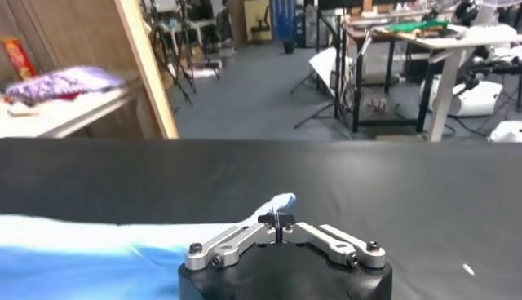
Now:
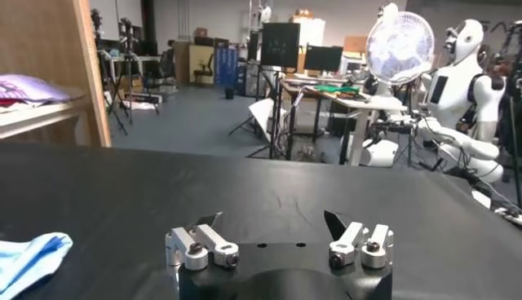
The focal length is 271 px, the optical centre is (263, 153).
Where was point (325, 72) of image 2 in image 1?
[399, 5]
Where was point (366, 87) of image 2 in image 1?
[458, 16]
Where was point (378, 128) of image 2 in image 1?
[476, 71]
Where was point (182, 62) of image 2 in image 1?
[238, 20]
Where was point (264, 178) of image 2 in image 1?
[322, 169]
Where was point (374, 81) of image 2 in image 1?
[470, 5]
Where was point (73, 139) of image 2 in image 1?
[137, 121]
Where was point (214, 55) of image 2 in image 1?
[269, 7]
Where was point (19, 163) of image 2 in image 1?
[71, 166]
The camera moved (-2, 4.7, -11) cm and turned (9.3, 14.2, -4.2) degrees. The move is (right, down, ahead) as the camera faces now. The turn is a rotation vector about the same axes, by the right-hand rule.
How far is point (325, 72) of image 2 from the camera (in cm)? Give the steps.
Same point in image 1: (399, 5)
Lens distortion: small
With the camera's turn undone = (399, 5) rotated by (-9.3, -14.2, 4.2) degrees = (324, 74)
Shift in y = 74 - 72 = 2 px, too small to triangulate
Depth by eye ~ 375.9 cm
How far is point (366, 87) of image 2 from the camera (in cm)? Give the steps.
Same point in image 1: (458, 16)
Lens distortion: small
With the camera's turn undone = (458, 16) rotated by (-9.3, -14.2, 4.2) degrees = (368, 90)
Shift in y = 90 - 87 = 3 px, too small to triangulate
Depth by eye ~ 255.3 cm
